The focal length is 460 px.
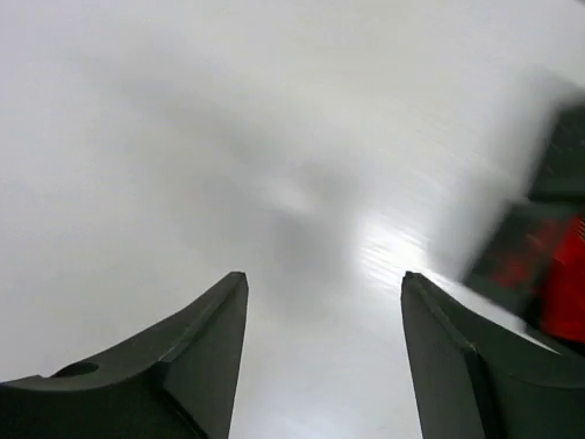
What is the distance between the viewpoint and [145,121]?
13.73 inches

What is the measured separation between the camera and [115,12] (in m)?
0.346

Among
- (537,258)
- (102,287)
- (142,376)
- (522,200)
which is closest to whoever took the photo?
(142,376)

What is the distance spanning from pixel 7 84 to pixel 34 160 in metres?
0.059

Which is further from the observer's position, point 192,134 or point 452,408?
point 192,134

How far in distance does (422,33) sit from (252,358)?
27.7 centimetres

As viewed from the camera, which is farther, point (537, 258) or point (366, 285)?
point (366, 285)

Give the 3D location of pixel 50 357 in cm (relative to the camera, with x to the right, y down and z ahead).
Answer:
(-18.3, 10.5, 36.2)

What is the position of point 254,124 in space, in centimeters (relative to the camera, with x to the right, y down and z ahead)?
(-2.8, -7.1, 34.4)

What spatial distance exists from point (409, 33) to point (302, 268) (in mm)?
194

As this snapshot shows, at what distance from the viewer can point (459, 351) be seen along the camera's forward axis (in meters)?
0.084

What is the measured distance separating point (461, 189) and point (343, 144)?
0.095 m

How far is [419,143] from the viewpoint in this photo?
13.29 inches

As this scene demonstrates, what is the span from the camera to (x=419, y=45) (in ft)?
1.096

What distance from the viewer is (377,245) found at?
0.343 meters

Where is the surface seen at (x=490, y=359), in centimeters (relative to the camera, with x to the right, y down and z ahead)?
(3.4, 2.4, 7.6)

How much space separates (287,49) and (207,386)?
0.288m

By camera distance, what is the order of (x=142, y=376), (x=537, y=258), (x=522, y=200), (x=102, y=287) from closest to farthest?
(x=142, y=376) → (x=537, y=258) → (x=522, y=200) → (x=102, y=287)

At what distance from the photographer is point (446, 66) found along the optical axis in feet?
1.095

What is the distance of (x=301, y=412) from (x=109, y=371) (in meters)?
0.305

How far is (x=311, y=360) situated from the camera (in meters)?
0.350

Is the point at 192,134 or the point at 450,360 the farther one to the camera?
the point at 192,134

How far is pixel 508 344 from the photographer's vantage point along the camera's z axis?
0.084 meters
